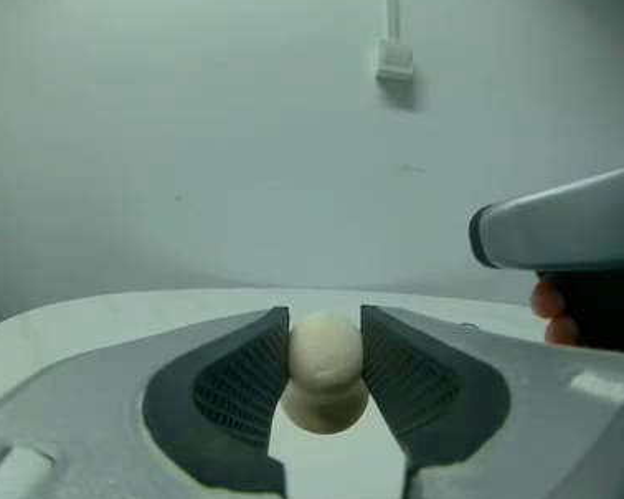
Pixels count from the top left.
Q1. I want to know how far the beige sponge near (326, 375) is from the camera.
A1. 11.5 cm.

Q2. the depth at the surface at (202, 169)?
A2. 54.7 cm.

Q3. Does the surface at (165, 169) fall at a range of less than 70 cm from the camera? (Y/N)
A3. Y.

Q4. Please compute the straight-line distance between the surface at (492, 247) and the surface at (430, 159).
A4. 56.2 cm.

